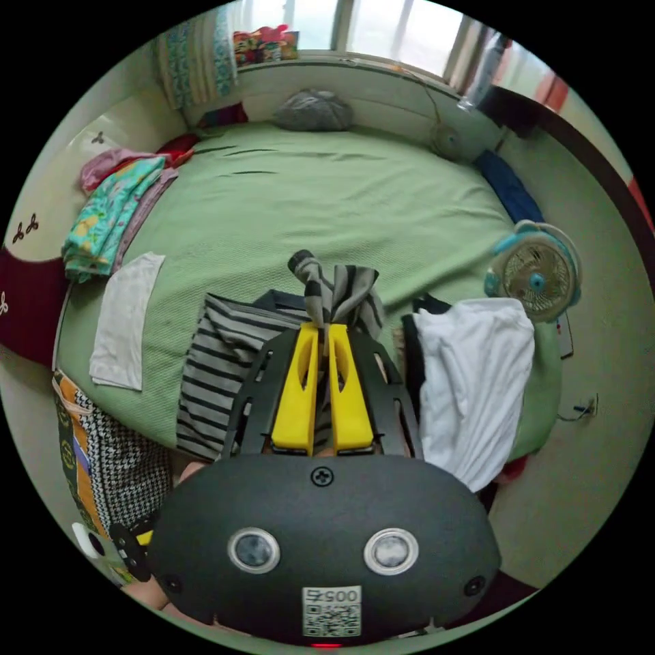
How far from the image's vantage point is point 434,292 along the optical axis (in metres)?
0.364

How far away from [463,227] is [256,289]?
622 millimetres

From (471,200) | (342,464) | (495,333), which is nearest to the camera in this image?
(342,464)

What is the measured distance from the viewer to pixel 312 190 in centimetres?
45.0

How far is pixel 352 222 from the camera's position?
0.415m

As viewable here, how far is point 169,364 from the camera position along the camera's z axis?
1.001 feet

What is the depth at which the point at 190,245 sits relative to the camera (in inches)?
14.76

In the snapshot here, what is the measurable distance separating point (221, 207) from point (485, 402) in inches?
28.12

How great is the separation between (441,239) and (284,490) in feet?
1.883

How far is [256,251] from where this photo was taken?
37.5 centimetres

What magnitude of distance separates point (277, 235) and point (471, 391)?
17.97 inches

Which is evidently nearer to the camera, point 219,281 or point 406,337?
point 406,337

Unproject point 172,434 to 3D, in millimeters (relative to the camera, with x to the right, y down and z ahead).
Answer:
(-318, 216, 282)

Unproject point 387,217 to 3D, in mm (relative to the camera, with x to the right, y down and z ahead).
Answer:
(158, -293, 431)

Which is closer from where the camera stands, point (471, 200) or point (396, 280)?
point (396, 280)

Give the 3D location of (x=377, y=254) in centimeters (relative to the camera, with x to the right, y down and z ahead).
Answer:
(11.4, -16.7, 39.3)

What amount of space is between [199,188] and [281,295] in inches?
21.35

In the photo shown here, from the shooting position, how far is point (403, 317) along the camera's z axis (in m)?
0.301

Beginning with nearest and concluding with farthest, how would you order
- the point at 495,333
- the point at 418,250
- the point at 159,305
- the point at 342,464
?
the point at 342,464
the point at 495,333
the point at 159,305
the point at 418,250

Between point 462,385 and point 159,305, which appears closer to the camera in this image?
point 462,385

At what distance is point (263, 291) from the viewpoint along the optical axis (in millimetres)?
356

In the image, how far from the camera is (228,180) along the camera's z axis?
0.456 meters

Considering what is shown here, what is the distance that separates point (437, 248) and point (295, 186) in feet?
1.393
